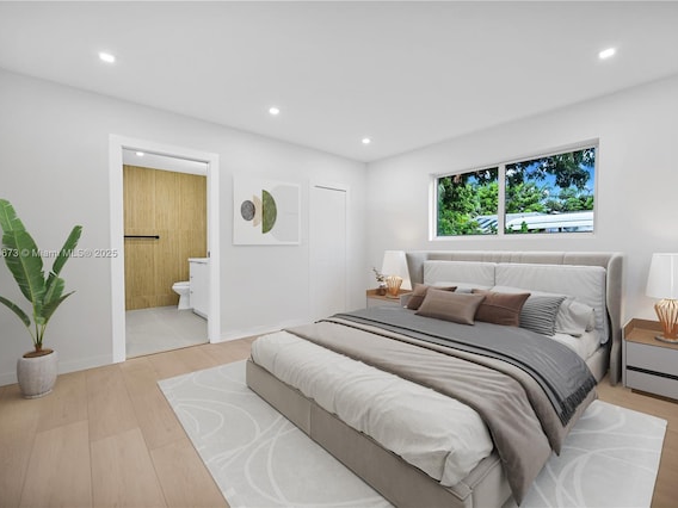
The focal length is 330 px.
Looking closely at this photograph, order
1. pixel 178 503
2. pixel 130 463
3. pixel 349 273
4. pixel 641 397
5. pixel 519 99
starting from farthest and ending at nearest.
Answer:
pixel 349 273
pixel 519 99
pixel 641 397
pixel 130 463
pixel 178 503

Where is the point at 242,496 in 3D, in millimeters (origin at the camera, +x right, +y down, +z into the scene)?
(-462, 1170, 1591)

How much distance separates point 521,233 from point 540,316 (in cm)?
146

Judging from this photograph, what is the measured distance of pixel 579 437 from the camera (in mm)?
2022

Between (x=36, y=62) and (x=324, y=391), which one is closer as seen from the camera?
(x=324, y=391)

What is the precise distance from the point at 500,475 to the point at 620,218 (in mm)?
2791

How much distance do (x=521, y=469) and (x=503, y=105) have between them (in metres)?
3.20

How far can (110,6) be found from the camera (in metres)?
2.04

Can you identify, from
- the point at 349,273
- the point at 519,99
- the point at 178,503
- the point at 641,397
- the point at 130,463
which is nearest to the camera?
the point at 178,503

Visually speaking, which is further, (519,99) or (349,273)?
(349,273)

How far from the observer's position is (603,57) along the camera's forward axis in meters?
2.44

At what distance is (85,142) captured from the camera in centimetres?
315

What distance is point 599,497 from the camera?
1.53 metres

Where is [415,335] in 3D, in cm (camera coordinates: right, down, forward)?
(58, 61, 245)

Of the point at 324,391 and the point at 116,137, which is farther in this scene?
the point at 116,137

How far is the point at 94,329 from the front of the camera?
10.5 ft

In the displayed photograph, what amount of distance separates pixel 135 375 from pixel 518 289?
3.75m

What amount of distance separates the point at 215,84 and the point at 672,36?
11.4 feet

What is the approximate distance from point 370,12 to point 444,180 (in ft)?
9.56

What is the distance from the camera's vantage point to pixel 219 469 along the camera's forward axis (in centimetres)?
178

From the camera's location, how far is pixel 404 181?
497 cm

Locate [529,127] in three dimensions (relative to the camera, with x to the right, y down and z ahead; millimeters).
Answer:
(2103, -1405, 3570)

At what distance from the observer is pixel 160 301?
605cm
